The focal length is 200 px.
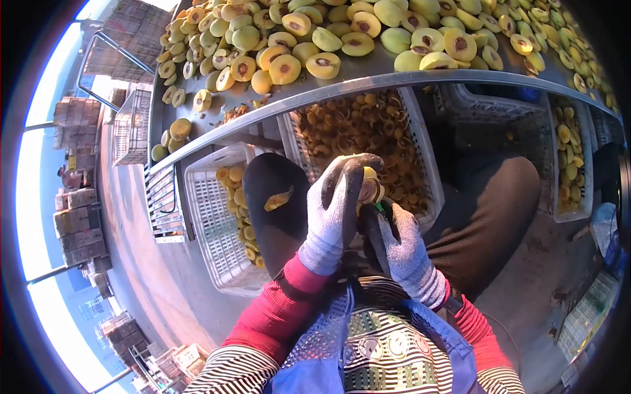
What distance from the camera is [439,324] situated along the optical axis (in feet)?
0.533

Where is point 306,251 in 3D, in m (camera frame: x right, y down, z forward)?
(-0.022, 0.060, 0.243)

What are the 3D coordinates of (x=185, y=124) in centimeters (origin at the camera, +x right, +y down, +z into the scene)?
(-37.7, -21.2, 42.1)

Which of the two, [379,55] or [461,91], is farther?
[461,91]

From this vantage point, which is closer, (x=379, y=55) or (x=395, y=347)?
(x=395, y=347)

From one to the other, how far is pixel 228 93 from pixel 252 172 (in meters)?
0.214

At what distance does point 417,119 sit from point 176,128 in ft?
1.990

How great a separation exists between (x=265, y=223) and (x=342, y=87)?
29.8 cm

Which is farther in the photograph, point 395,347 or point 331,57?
point 331,57

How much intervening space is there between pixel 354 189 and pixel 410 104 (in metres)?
0.357

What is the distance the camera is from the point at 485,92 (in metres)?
0.316

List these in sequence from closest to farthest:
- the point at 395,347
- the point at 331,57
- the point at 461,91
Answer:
the point at 395,347 < the point at 331,57 < the point at 461,91

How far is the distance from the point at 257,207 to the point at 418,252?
1.041 feet

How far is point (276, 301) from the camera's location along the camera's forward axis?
0.826ft

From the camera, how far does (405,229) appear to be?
214mm

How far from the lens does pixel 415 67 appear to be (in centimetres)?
24.9

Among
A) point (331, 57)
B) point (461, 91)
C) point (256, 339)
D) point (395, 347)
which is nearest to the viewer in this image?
point (395, 347)

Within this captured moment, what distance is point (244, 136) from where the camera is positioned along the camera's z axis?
27.36 inches

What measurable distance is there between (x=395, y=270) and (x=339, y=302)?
0.267 feet

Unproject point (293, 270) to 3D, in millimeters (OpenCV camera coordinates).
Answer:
(-41, 88, 247)

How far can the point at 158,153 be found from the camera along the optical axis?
0.460 meters

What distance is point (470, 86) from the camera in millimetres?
326

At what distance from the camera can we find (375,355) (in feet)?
0.593
